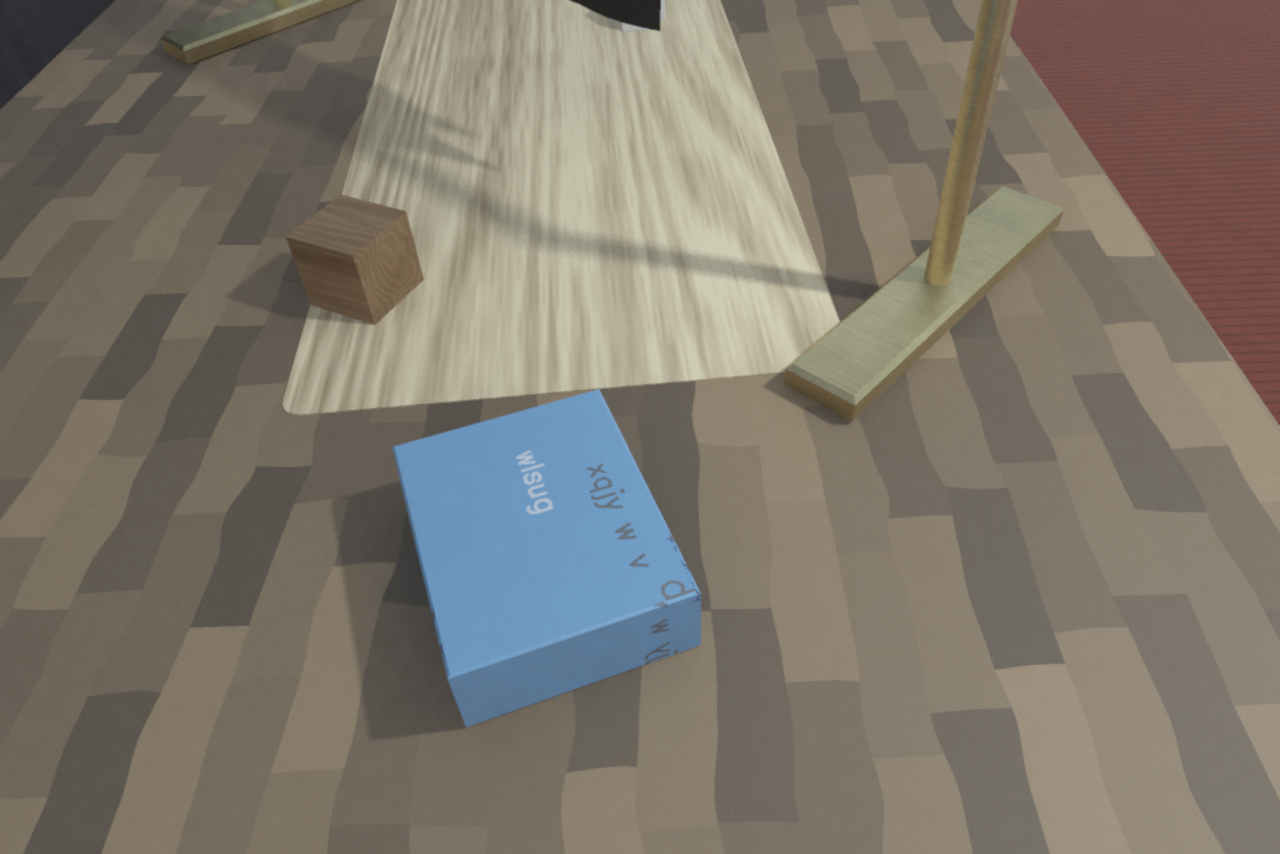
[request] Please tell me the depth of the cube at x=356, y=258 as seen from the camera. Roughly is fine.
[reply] approximately 36 centimeters
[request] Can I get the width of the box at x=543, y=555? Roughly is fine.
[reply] approximately 7 centimeters
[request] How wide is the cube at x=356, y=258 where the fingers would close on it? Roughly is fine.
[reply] approximately 5 centimeters
